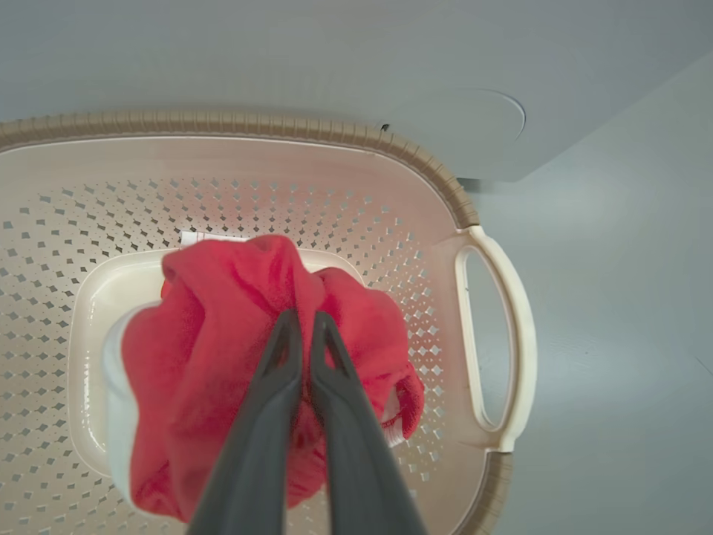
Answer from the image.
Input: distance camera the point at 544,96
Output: The depth is 0.235m.
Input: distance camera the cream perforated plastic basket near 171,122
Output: The depth is 0.160m.
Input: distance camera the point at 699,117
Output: The depth is 0.488m.
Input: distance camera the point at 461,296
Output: The depth is 0.181m.
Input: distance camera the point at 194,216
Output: The depth is 0.237m.
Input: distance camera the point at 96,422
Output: The depth is 0.225m.
